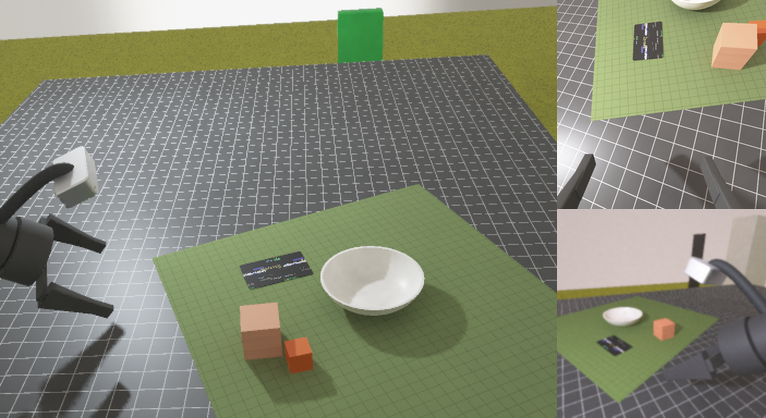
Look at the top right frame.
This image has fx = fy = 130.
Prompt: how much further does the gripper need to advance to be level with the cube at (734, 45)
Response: 10.4 centimetres

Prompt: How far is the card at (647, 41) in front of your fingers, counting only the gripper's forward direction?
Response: 19.0 centimetres

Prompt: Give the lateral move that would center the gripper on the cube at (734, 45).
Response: 10.8 centimetres to the right

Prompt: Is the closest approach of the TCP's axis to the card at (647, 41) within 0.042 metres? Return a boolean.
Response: False

